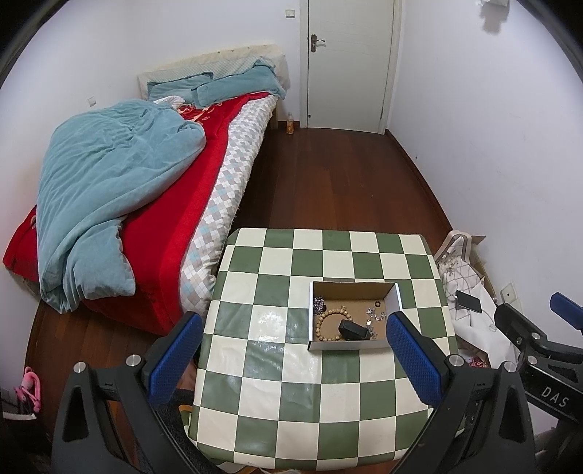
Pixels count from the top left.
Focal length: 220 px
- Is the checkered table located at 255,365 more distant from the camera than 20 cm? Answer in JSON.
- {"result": true}
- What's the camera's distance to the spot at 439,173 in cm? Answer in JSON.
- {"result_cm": 120.4}
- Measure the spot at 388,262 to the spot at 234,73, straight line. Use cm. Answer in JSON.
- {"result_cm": 203.6}
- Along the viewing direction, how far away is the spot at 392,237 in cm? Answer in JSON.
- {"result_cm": 57.6}
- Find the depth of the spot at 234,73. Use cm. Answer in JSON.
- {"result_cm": 151.3}
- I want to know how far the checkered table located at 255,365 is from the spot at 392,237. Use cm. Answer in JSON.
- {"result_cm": 47.1}
